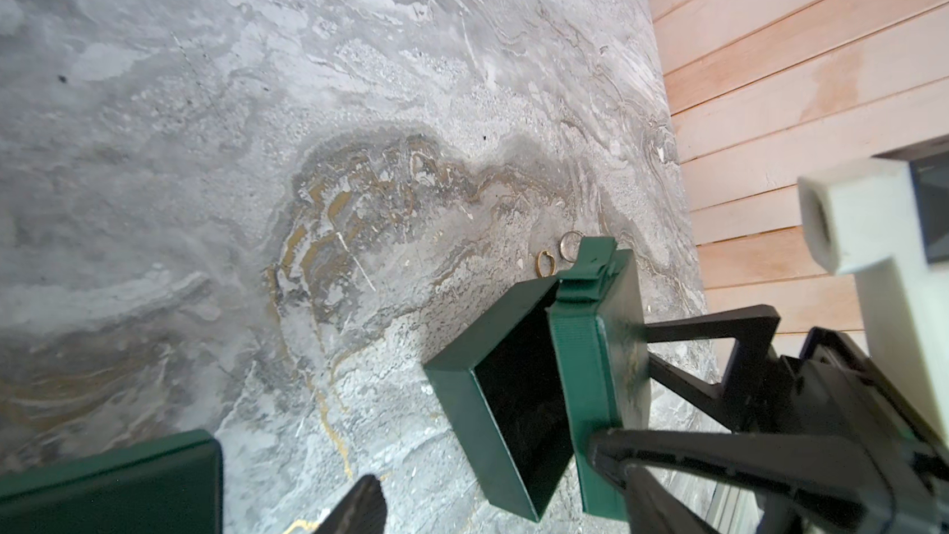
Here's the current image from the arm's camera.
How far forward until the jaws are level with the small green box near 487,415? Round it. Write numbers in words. five centimetres
